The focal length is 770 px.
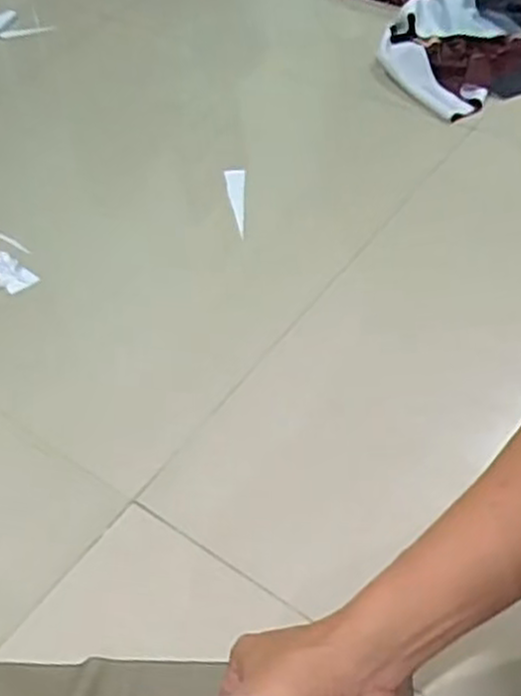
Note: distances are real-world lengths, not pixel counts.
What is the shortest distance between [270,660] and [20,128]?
1.20 metres

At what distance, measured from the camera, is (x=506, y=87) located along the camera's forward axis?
963mm

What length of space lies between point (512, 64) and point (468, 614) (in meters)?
0.78

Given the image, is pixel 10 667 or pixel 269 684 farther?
pixel 10 667

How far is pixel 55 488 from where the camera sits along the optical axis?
0.66 m

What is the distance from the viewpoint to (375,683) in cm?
43.8

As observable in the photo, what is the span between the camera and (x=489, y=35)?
101.6 cm

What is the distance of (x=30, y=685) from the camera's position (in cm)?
54.5

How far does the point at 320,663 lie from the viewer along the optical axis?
0.43 m

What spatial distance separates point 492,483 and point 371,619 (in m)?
0.10

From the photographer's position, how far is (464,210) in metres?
0.81

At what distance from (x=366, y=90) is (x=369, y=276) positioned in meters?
0.31

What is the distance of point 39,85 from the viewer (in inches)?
54.19

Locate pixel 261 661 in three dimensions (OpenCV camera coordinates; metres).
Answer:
(0.001, 0.187, 0.454)

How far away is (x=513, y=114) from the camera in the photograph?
93.1 cm

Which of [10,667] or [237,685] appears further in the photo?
[10,667]

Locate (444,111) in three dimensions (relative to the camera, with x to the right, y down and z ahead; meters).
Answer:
(0.225, -0.288, 0.952)

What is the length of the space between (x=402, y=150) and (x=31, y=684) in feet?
2.48

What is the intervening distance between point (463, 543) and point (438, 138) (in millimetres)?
661

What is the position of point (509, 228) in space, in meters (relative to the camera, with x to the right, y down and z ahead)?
(0.256, -0.122, 0.800)
